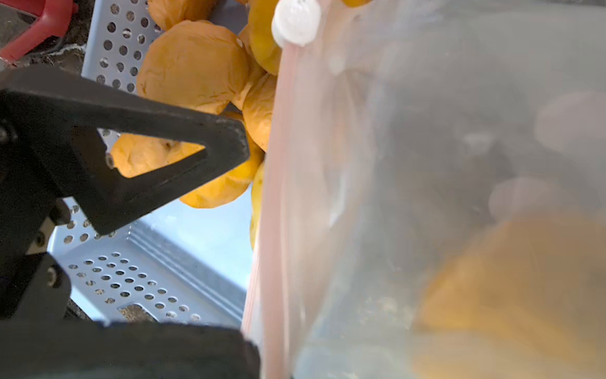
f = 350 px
Relative to the camera, the spot at pixel x=50, y=186 sits at a depth of 124 millimeters.
Relative to the camera, the spot at pixel x=198, y=86 is deeper than the spot at pixel x=55, y=175 by 92 millimeters.
In the comparison between the spot at pixel x=197, y=314 and the spot at pixel x=65, y=76, the closer to the camera is the spot at pixel x=65, y=76.
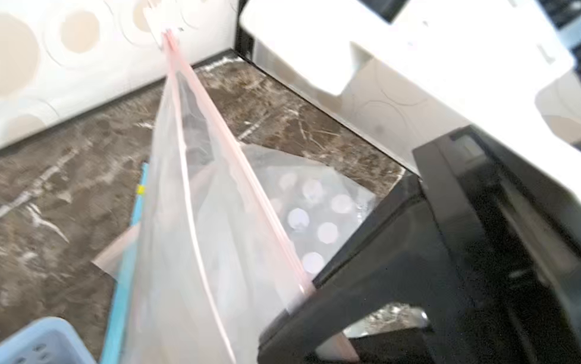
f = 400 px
Relative to the camera, the spot at pixel x=520, y=218 sits at a depth of 101 millimeters.
Relative to the camera, the spot at pixel x=360, y=160 is deeper than the spot at pixel x=549, y=301 by 529 millimeters.
In the comparison between the spot at pixel x=551, y=145 and the spot at pixel x=118, y=14, the closer to the camera is the spot at pixel x=551, y=145.
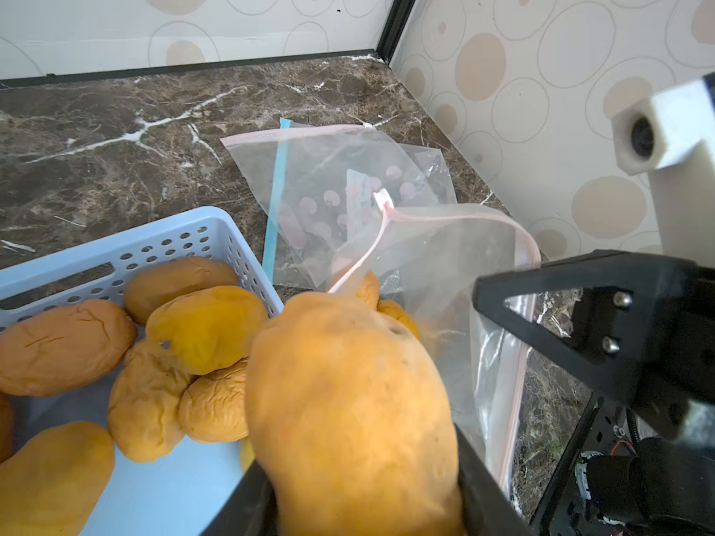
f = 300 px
Relative to the camera, the spot at pixel x=541, y=428 sits at a depth of 386 millimeters.
Relative to the camera, the spot at pixel x=574, y=116 is deeper than the spot at pixel x=100, y=123 by 129 millimeters.
In the comparison between the spot at pixel x=267, y=472 and the spot at pixel x=37, y=90, the closer to the camera is the spot at pixel x=267, y=472.
